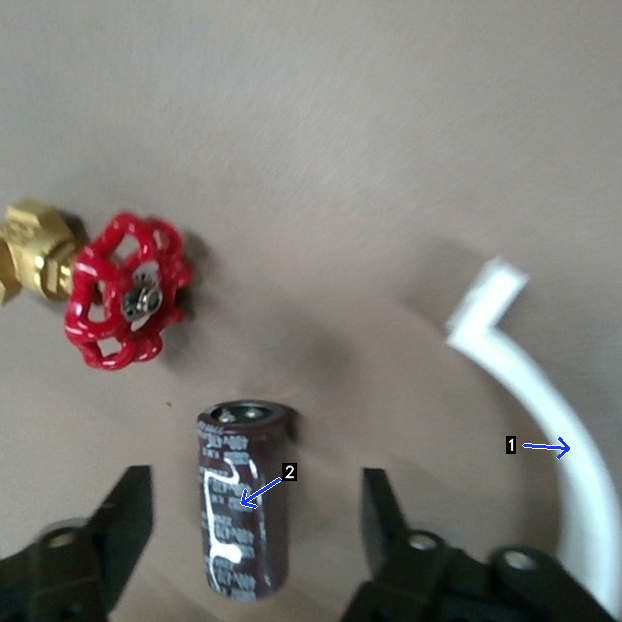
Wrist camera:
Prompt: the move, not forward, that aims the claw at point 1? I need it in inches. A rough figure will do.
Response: right by 4 inches, then up by 1 inch

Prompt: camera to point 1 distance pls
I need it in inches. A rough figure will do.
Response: ~5 inches

